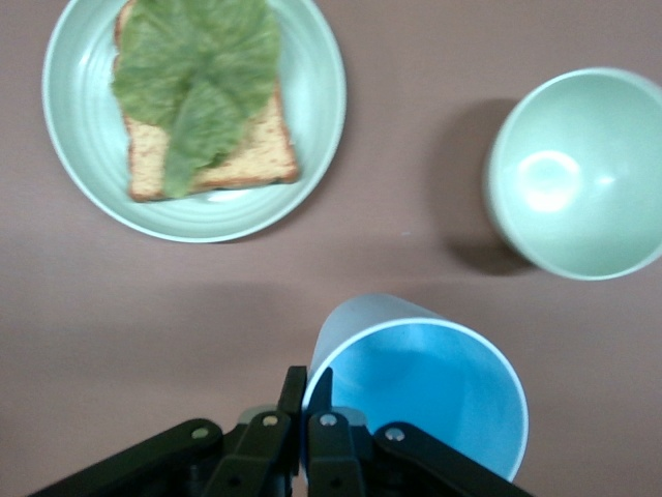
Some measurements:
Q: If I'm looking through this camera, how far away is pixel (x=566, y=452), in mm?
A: 320 mm.
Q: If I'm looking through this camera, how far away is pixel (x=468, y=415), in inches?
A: 7.1 in.
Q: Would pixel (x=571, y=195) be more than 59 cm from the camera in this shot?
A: No.
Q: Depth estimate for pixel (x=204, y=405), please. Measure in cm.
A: 30.3 cm.
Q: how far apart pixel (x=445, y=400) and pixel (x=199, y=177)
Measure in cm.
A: 20.5 cm.
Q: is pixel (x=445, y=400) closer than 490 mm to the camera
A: Yes.
